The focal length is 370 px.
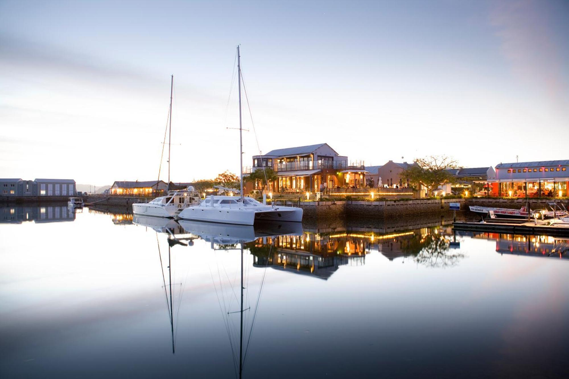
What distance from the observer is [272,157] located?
6038 cm

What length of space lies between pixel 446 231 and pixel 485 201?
80.7ft

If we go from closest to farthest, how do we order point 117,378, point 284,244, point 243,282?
point 117,378 < point 243,282 < point 284,244

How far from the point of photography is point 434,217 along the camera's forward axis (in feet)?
145

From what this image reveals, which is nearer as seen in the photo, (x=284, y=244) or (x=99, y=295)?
(x=99, y=295)

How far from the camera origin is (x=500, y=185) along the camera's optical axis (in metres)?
60.7

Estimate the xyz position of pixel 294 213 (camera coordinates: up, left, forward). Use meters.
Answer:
(-2.17, -0.91, 32.94)

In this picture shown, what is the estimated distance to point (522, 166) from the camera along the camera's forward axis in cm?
5903

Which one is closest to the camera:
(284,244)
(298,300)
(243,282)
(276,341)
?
(276,341)

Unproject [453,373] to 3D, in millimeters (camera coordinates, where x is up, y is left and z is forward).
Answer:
(-3219, -2954, 6418)

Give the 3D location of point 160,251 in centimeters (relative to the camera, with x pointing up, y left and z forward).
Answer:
(-344, 690, 2047)

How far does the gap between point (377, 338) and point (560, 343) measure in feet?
12.5

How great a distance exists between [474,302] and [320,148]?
1745 inches

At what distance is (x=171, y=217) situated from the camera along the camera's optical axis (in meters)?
40.3

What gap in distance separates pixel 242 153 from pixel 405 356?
26029mm

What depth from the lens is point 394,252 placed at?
20.2 metres

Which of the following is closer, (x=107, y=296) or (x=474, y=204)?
(x=107, y=296)

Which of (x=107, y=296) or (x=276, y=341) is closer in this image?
(x=276, y=341)

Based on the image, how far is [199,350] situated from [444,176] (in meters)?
53.8

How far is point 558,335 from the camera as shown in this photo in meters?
8.23

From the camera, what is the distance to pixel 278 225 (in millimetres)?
33031

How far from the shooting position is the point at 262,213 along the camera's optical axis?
32562mm

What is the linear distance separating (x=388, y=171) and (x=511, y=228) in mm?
45937
